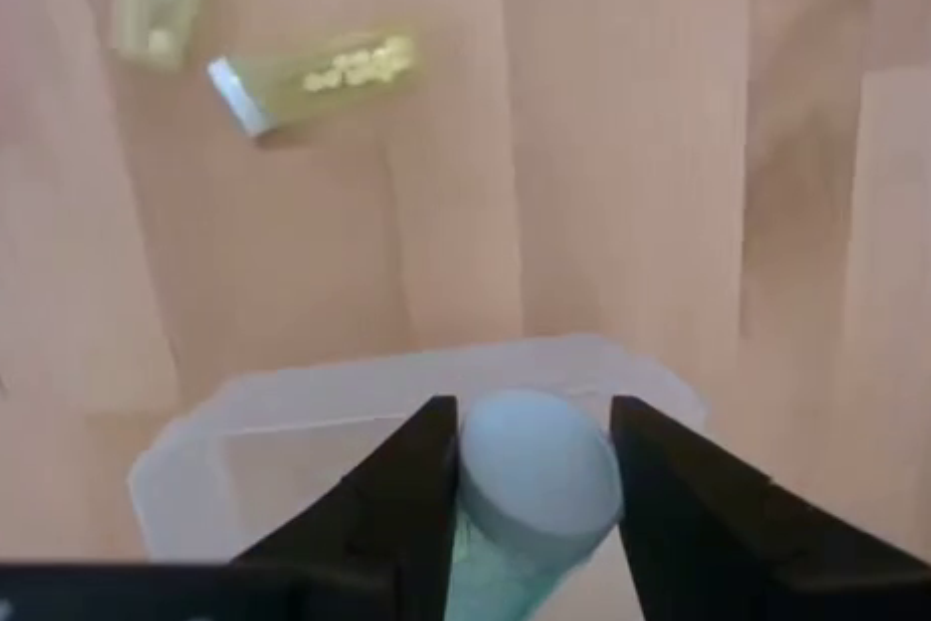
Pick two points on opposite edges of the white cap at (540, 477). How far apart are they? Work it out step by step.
True size ≈ 2.6 cm
Opposite edges: (540, 392), (540, 559)
Size in the image = 559 - 392 = 167 px
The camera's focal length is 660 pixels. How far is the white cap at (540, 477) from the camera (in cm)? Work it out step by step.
Depth = focal length * true size / size in the image = 660 * 2.6 / 167 = 10.3 cm
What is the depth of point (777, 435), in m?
0.308
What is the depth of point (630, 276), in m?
0.274
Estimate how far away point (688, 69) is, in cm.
25.1
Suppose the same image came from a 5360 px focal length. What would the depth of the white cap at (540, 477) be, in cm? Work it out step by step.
Depth = focal length * true size / size in the image = 5360 * 2.6 / 167 = 83.4 cm
